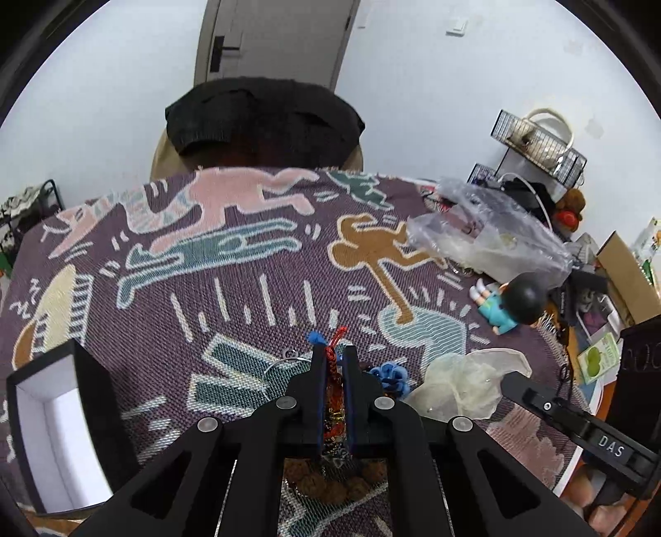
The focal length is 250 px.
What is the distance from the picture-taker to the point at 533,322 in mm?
235

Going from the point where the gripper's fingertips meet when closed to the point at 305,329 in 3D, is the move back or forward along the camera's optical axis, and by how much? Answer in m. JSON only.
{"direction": "forward", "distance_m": 0.097}

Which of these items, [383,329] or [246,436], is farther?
[383,329]

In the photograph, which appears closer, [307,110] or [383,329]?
[383,329]

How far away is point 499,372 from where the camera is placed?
0.459ft

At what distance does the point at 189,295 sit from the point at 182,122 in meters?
0.416

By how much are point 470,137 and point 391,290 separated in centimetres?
79.8

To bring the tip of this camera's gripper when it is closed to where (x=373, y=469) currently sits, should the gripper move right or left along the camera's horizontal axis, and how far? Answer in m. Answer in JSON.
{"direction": "right", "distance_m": 0.029}

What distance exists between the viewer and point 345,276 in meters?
0.283

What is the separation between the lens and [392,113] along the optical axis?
0.974 metres

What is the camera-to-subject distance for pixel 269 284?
252 millimetres

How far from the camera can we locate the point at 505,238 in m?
0.319

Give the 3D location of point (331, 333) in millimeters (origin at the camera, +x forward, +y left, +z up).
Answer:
(231, 1, -42)

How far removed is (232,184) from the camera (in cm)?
34.0

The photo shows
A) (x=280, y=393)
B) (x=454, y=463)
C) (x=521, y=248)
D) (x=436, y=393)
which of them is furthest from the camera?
(x=521, y=248)

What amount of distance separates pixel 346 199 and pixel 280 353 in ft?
0.927

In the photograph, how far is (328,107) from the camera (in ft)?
1.620

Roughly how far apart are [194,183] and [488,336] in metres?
0.456

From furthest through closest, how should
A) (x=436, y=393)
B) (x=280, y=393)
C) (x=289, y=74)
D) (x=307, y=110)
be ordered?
(x=289, y=74), (x=307, y=110), (x=280, y=393), (x=436, y=393)

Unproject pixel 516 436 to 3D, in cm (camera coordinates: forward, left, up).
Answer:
(18.4, -19.7, -16.0)

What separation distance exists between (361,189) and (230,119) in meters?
0.320

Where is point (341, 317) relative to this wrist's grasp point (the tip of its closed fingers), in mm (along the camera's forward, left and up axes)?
(115, -9, 6)

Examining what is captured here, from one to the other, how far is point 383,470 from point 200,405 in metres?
0.144

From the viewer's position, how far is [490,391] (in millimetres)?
139

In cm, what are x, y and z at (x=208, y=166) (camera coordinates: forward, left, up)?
(46.1, 26.9, 26.3)

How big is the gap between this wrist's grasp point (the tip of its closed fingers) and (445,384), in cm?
8.3

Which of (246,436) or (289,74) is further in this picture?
(289,74)
